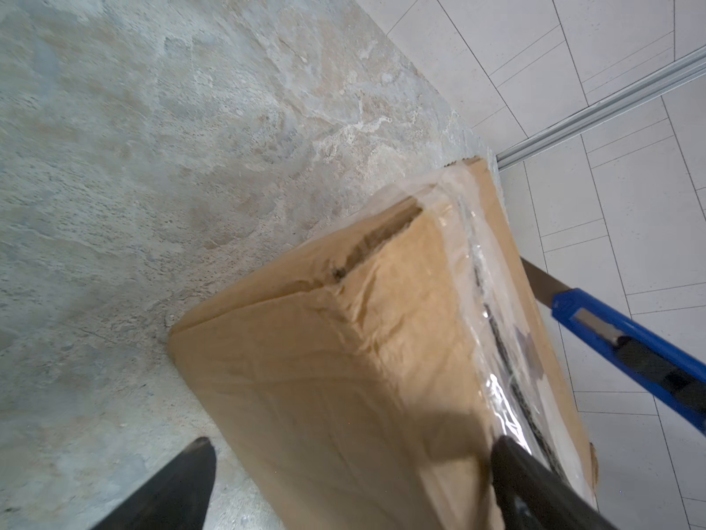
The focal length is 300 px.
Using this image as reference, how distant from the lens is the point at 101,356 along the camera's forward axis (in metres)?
0.152

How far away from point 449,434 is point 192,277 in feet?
0.584

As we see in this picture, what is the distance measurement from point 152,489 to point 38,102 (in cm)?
20.2

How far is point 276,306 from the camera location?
81 mm

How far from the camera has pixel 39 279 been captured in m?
0.144

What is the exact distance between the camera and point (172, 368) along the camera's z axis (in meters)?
0.171

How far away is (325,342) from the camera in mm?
73

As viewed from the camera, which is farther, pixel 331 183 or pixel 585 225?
pixel 585 225

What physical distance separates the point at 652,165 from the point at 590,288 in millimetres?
250

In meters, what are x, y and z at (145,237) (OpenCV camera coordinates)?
(-0.126, -0.015, 0.180)

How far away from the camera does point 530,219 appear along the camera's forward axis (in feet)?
2.467

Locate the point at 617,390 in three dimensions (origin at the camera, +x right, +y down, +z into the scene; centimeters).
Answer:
(52.5, 23.2, 57.4)

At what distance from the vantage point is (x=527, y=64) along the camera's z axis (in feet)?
1.921

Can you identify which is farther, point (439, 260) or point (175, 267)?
point (175, 267)

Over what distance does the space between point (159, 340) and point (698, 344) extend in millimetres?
801

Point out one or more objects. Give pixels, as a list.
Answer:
- blade (538, 280)

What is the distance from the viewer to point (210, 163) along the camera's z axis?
0.222 meters

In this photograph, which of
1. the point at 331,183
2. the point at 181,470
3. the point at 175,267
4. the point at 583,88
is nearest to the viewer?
the point at 181,470
